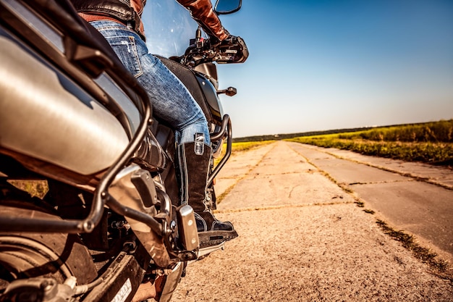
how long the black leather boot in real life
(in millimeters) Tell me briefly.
370 mm.
